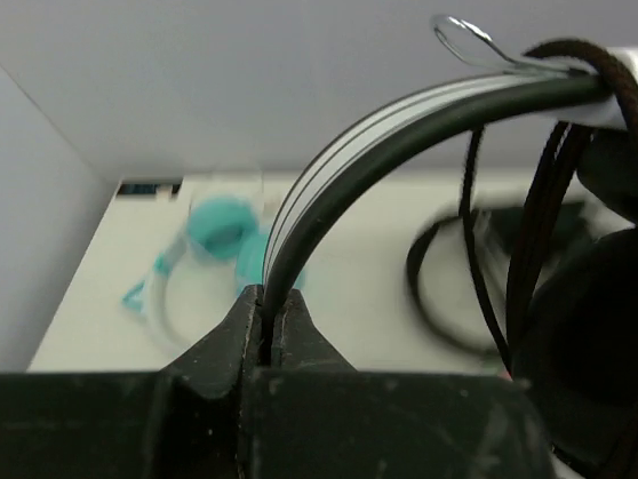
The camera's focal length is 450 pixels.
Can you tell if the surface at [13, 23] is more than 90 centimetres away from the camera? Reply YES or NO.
NO
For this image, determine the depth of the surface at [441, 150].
roughly 55.0 centimetres
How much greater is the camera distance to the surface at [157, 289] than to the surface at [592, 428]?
roughly 37.2 centimetres
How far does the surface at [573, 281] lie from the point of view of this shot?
roughly 17.6 centimetres
